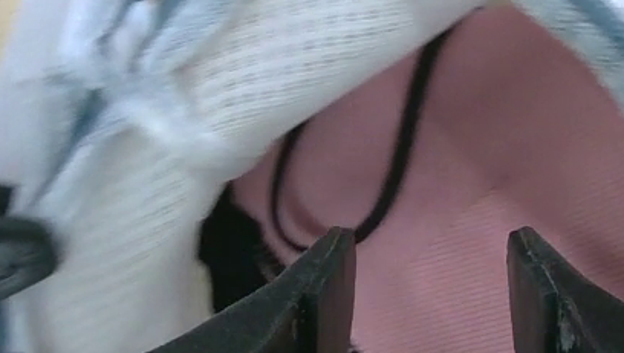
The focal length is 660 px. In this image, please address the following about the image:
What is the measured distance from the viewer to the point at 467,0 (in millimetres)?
119

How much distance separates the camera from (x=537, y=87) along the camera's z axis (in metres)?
0.175

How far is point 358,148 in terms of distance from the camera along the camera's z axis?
0.193 meters

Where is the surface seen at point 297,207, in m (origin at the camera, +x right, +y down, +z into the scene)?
(-0.003, 0.009, 0.198)

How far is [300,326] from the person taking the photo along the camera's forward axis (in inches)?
3.73

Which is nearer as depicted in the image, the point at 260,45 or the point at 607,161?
the point at 260,45

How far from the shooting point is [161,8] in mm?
132

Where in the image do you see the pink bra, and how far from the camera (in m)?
[511, 178], 0.181 m

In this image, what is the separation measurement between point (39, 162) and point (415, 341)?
0.347ft

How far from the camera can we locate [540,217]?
177mm

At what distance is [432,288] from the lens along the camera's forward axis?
186mm

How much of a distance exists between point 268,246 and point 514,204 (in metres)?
0.072

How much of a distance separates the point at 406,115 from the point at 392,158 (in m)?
0.013

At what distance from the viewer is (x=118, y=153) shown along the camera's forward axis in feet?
0.441

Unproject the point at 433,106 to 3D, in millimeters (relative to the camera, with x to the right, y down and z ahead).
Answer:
(35, -20, 188)

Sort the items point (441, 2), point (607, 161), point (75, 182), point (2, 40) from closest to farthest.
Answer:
1. point (441, 2)
2. point (75, 182)
3. point (607, 161)
4. point (2, 40)

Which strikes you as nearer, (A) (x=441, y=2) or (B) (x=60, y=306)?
(A) (x=441, y=2)

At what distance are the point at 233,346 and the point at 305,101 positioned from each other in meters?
0.058
